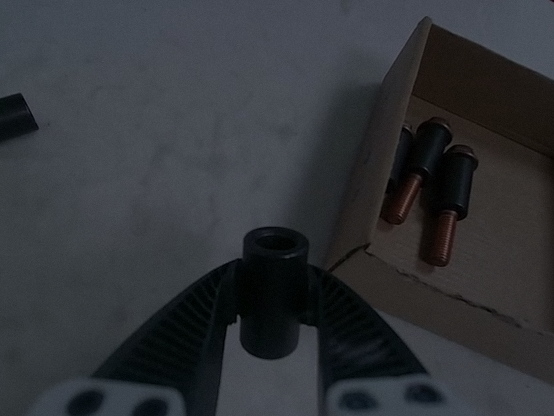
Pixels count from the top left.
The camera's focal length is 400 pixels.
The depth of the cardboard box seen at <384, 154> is 173 mm.
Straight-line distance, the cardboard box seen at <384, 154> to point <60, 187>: 146 mm.
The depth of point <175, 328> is 96 mm.
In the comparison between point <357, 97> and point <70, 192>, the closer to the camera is point <70, 192>.
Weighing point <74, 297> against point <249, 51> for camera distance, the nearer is point <74, 297>.
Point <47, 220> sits 178 mm from the camera.
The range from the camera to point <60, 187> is 185 mm.
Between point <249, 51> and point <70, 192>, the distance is 134 mm.
